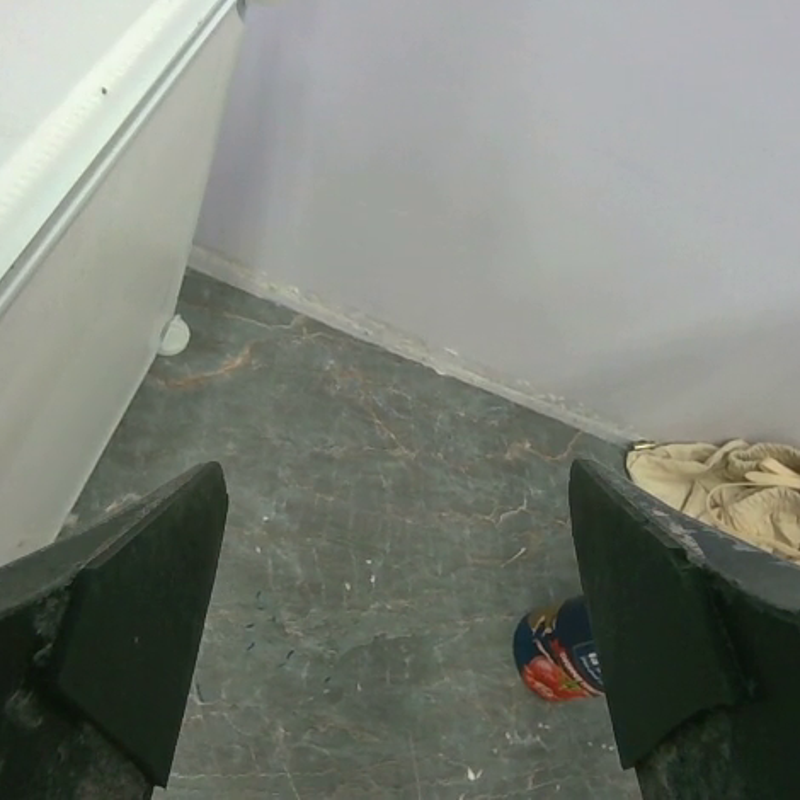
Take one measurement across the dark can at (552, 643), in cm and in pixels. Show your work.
True size ≈ 6.6 cm
Edge pixels: (545, 612), (565, 700)
Apparent size = √((565 - 545)² + (700 - 612)²) = 90 px
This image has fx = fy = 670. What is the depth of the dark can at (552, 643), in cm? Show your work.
Distance from the camera = focal length · true size / apparent size = 670 · 6.6 / 90 = 49.1 cm
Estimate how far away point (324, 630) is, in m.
0.476
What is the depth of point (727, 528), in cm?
65.6
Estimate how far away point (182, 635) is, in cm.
11.9
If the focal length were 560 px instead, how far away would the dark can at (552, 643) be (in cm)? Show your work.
Distance from the camera = focal length · true size / apparent size = 560 · 6.6 / 90 = 41.1 cm
